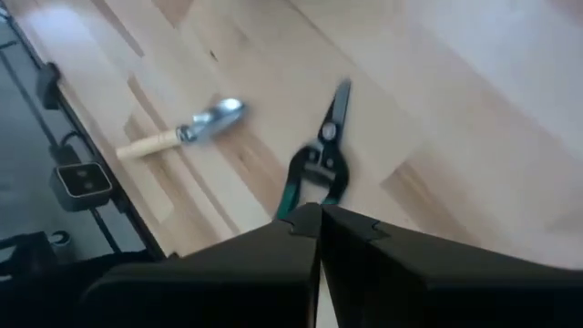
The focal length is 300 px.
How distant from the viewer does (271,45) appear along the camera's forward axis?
0.233 metres

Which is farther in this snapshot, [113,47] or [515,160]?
[113,47]

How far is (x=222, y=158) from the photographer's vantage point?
0.270 meters

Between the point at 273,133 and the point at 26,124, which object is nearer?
the point at 273,133

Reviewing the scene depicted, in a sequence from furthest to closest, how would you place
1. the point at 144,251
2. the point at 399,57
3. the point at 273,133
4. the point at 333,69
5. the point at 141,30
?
the point at 144,251 > the point at 141,30 > the point at 273,133 > the point at 333,69 > the point at 399,57

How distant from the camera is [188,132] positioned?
27.2 cm

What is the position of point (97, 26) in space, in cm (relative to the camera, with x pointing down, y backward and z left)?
(-15.8, -33.4, 22.2)

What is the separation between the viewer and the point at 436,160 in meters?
0.188

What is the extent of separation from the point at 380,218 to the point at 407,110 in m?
0.076

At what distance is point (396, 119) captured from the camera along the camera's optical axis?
19.7 centimetres

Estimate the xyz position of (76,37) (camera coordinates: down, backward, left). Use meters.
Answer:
(-0.155, -0.355, 0.259)

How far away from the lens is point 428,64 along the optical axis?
184 mm

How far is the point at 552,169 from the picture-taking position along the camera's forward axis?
0.161 metres

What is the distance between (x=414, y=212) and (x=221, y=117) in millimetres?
169

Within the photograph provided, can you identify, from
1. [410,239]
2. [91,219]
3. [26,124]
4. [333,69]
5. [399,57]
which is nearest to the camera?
[410,239]

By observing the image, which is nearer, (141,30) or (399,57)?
(399,57)

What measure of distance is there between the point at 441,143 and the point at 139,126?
0.292 meters

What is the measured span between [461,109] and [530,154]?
4.4 cm

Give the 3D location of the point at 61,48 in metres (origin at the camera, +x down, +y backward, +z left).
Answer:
(-0.149, -0.373, 0.293)

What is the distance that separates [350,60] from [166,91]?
0.188 m

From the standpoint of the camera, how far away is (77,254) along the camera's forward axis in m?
2.093

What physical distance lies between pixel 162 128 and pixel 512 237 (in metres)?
0.303

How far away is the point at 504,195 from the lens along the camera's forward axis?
17.3 cm
